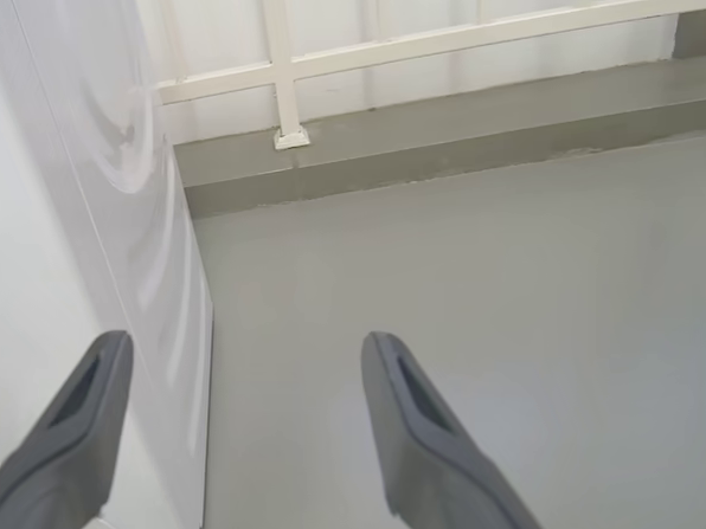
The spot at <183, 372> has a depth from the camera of 56.6cm.
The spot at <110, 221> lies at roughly 40.1cm from the camera.
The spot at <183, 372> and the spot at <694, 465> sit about 48.5cm from each other.
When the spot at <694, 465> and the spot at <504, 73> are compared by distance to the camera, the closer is the spot at <694, 465>.
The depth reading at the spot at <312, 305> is 83.9cm.
